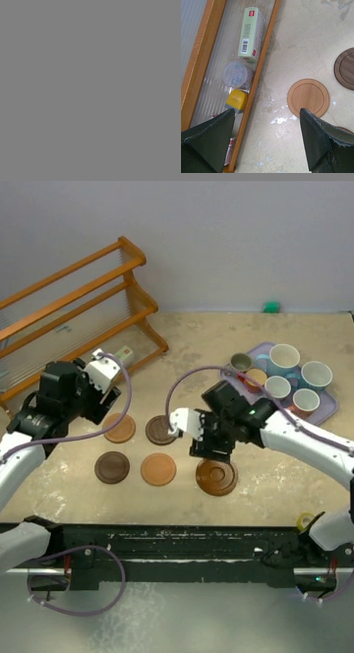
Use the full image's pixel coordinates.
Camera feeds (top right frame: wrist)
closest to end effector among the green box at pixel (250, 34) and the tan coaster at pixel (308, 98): tan coaster
